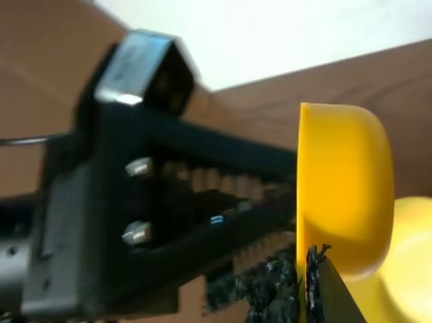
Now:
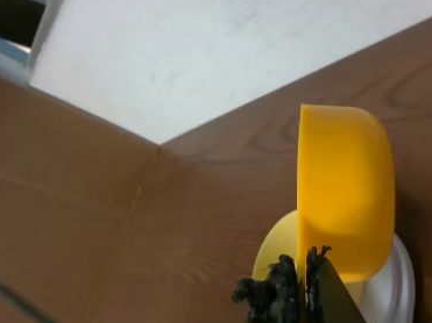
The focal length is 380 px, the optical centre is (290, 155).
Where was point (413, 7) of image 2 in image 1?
out of view
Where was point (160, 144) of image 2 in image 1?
[213, 91]
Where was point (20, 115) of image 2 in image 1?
[81, 33]
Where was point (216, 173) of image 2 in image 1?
[278, 133]
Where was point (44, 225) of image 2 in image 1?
hidden
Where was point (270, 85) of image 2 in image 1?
[361, 48]
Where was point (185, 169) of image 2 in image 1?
[241, 122]
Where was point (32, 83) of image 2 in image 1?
out of view
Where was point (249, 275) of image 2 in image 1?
hidden
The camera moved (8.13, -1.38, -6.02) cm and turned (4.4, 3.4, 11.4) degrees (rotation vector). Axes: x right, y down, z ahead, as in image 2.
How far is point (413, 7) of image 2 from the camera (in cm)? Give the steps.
Match in image 1: out of view, so can't triangulate
Depth by eye: about 46.0 cm
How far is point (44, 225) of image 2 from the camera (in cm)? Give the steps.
Match in image 1: hidden, so can't triangulate
Depth by eye: about 88.7 cm
